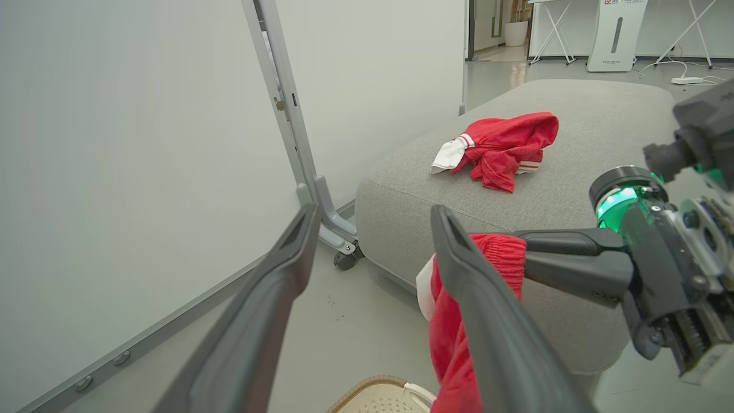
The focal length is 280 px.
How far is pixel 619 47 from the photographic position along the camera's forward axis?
2.499 m

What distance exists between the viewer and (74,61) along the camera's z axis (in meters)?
0.462

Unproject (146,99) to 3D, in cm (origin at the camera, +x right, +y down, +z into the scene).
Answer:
(-44.6, -20.0, 55.3)

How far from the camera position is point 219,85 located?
2.109 ft

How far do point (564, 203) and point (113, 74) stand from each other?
0.824 m

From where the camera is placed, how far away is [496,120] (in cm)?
53.1

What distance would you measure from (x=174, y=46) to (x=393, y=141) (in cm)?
76.2

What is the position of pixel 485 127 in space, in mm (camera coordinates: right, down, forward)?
(220, -132, 521)

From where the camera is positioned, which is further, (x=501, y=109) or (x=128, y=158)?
(x=501, y=109)

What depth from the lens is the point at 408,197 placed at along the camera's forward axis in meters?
0.561

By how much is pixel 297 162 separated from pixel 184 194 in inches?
12.21

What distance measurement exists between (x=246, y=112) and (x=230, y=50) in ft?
0.465

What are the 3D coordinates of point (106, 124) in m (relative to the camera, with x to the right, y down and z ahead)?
(-0.500, -0.142, 0.519)

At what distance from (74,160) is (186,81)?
258 mm

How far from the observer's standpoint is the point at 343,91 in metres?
0.889

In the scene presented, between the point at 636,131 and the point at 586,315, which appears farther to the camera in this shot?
the point at 636,131

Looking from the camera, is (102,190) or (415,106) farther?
(415,106)

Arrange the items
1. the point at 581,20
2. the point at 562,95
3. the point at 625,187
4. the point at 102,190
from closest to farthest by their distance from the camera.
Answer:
the point at 625,187 < the point at 102,190 < the point at 562,95 < the point at 581,20

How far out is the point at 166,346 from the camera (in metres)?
0.706

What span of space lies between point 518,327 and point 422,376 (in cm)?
61.8

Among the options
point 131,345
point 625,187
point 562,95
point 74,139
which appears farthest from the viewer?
point 562,95

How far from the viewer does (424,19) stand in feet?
3.458

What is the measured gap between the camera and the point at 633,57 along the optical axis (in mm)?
2491
